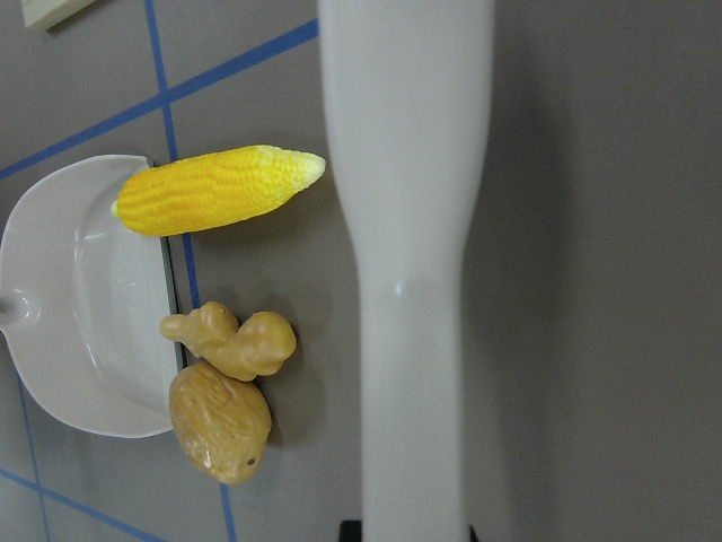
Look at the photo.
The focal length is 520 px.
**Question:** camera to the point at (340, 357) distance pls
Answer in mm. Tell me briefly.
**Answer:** The point at (340, 357) has a depth from the camera of 338 mm.

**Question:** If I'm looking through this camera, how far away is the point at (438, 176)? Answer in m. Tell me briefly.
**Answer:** In this image, the depth of the point at (438, 176) is roughly 0.131 m.

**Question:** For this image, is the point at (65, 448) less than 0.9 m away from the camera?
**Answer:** Yes

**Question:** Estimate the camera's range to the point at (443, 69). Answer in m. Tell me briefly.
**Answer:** In camera coordinates, the point at (443, 69) has a depth of 0.130 m.

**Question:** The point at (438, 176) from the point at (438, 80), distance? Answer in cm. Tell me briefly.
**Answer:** Going straight from the point at (438, 176) to the point at (438, 80) covers 2.4 cm.

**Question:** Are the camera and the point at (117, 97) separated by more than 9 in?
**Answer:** Yes

